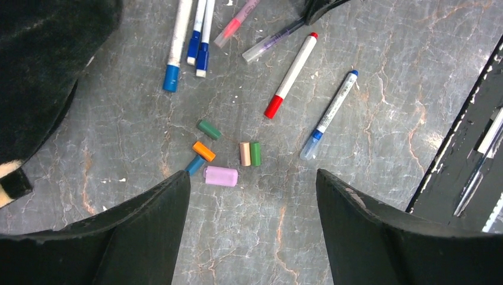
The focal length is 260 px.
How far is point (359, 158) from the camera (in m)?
0.357
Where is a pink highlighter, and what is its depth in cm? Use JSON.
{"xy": [235, 24], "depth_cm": 31.6}
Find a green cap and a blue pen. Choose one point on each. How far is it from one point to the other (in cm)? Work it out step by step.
Green cap: pixel (206, 127), depth ≈ 32.8 cm
Blue pen: pixel (308, 152), depth ≈ 34.3 cm
Offset in the image plane ≈ 13.6 cm
Depth offset = 34.3 − 32.8 = 1.5 cm
Distance = √(offset in the image plane² + depth offset²) = √(13.6² + 1.5²) = 13.7 cm
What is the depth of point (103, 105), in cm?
32.4
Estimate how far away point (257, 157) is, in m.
0.337
